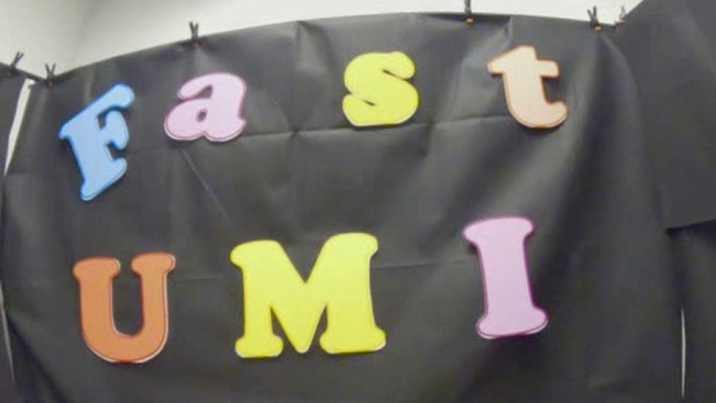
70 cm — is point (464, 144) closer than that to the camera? No
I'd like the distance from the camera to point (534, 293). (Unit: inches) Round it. 38 in
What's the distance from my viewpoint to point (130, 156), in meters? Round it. 1.16 m
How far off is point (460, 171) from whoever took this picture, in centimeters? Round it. 110 cm
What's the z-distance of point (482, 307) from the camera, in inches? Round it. 38 in
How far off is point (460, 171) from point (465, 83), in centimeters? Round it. 33 cm
